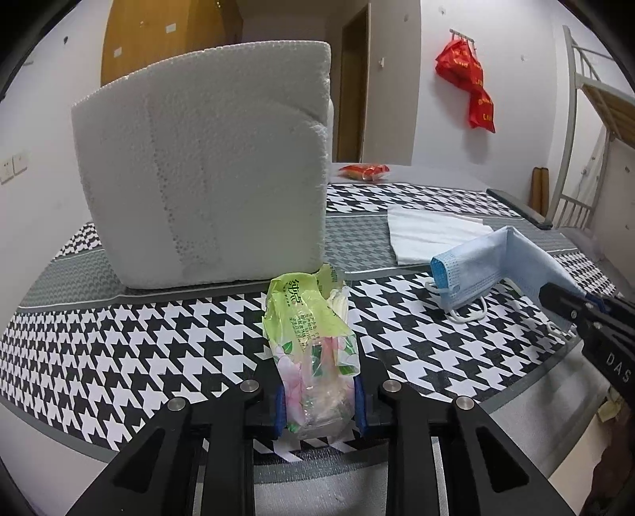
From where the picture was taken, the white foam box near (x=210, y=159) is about 104 mm away.
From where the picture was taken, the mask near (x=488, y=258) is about 137 mm away.
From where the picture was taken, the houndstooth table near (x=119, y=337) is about 116 mm away.
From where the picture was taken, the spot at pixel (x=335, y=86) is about 2234 mm away.
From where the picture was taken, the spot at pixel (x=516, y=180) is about 1368 mm away.
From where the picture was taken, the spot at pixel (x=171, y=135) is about 90 mm away.
